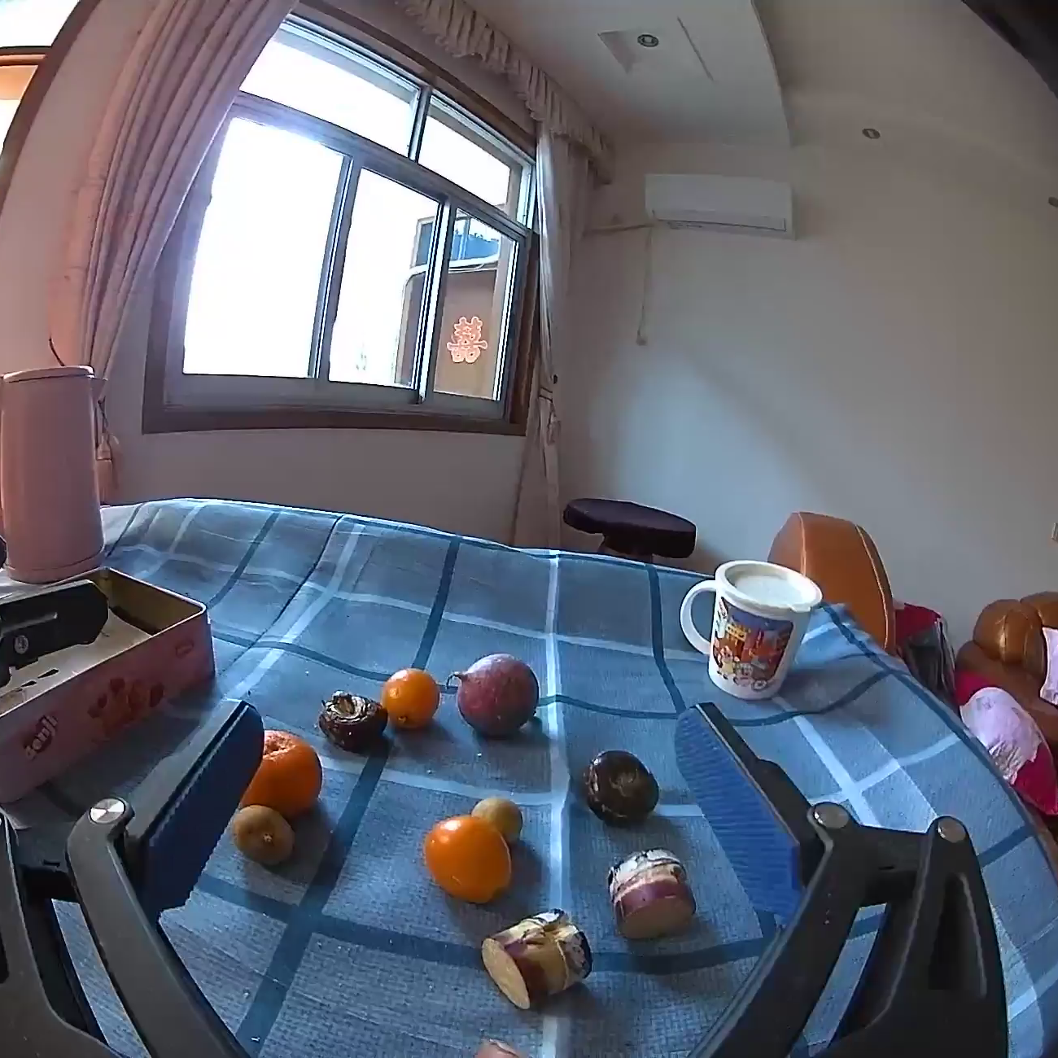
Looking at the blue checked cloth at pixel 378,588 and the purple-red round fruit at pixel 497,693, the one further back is the blue checked cloth.
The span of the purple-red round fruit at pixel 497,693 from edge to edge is 5.1 centimetres.
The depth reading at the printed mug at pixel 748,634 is 34.9 centimetres.
